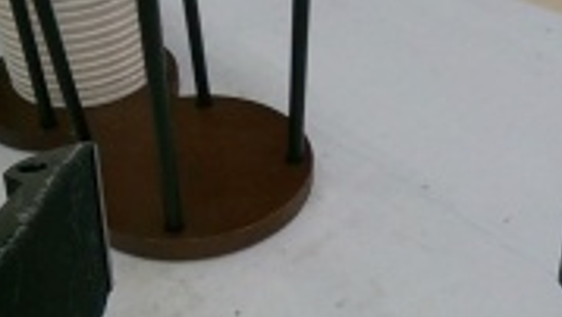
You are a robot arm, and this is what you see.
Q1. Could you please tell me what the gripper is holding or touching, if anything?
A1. Nothing that can be seen.

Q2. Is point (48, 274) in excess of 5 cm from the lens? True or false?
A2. true

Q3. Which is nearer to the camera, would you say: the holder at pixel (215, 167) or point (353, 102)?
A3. Between point (353, 102) and the holder at pixel (215, 167), the nearer to the camera turns out to be the holder at pixel (215, 167).

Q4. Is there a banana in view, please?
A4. No, there isn't.

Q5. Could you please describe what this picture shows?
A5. It shows a brown rounded base with dark upright rods and a stack of white ringed items on a pale surface, with a dark gripper part at the lower left.

